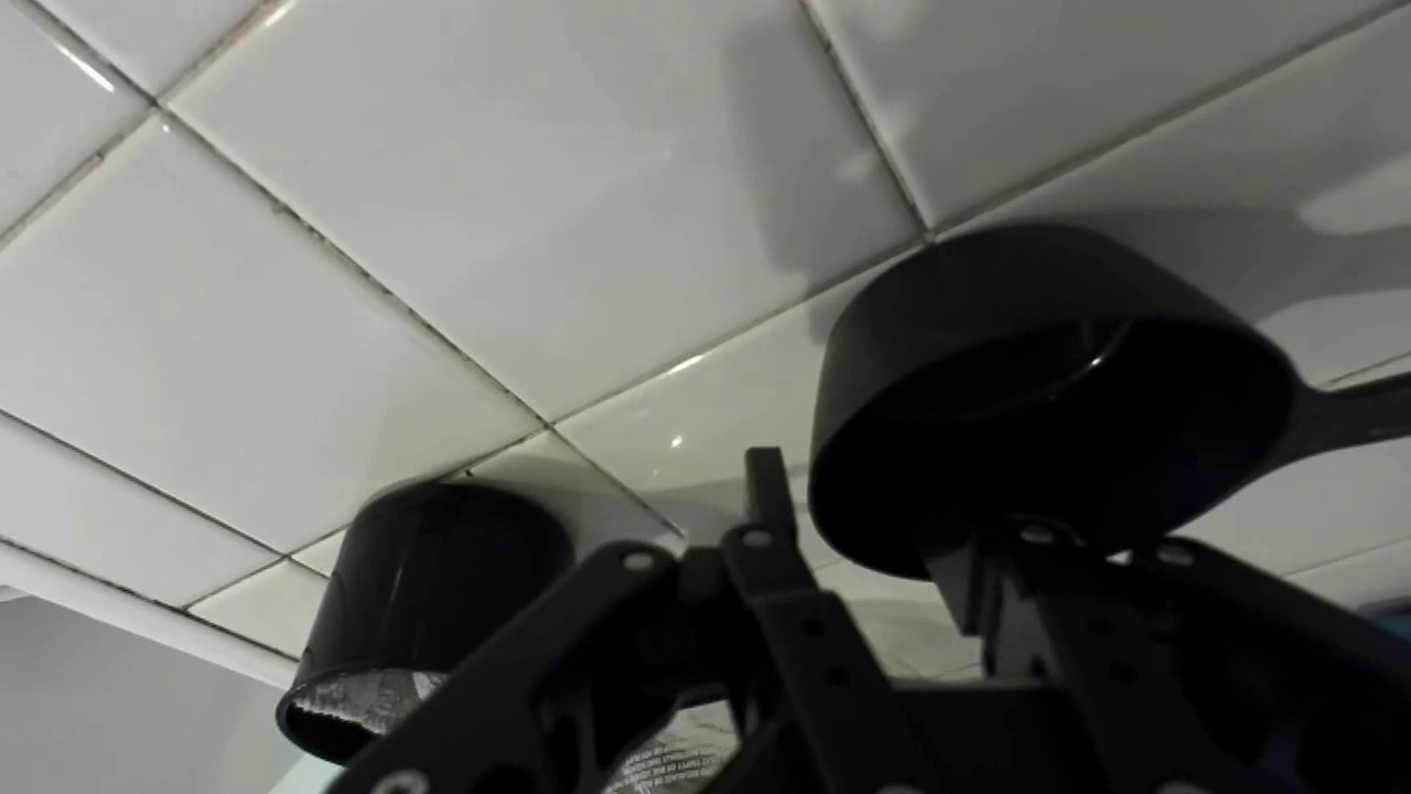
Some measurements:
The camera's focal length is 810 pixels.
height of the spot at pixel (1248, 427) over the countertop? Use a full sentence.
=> The spot at pixel (1248, 427) is 4.8 centimeters above the countertop.
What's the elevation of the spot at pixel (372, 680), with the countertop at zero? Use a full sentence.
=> The spot at pixel (372, 680) is 5.8 centimeters above the countertop.
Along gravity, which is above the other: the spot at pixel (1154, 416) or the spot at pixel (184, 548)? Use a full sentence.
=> The one that's higher is the spot at pixel (1154, 416).
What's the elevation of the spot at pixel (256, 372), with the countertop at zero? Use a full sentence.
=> Relative to the countertop, the height of the spot at pixel (256, 372) is 0.0 centimeters.
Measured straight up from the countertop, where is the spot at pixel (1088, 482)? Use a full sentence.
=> Measured up from the countertop, the spot at pixel (1088, 482) is at 3.6 centimeters.
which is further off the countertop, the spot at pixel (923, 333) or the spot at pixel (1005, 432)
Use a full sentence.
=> The one that's higher is the spot at pixel (923, 333).
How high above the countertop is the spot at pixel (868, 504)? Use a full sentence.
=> Measured up from the countertop, the spot at pixel (868, 504) is at 3.6 centimeters.
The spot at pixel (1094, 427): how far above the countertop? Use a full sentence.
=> Measured up from the countertop, the spot at pixel (1094, 427) is at 2.4 centimeters.
